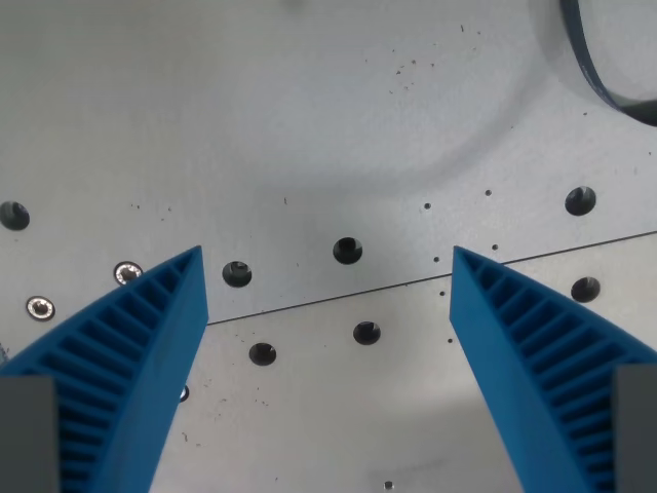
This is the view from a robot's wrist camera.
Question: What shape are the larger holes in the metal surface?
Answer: The larger holes are round.

Question: Looking at this photo, what's the depth of the grey metal plate located at (308, 122)? Answer in a sentence.
Answer: In camera coordinates, the grey metal plate located at (308, 122) has a depth of 35 cm.

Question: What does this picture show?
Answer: It shows two blue gripper fingers over a grey metal surface with dark round holes, a seam running across it and a dark curved strip in the top right corner.

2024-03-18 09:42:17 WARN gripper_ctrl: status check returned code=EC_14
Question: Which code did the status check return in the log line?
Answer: EC_14

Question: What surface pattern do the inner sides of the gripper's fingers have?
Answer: They have a row of parallel ridges with dark gaps between them.

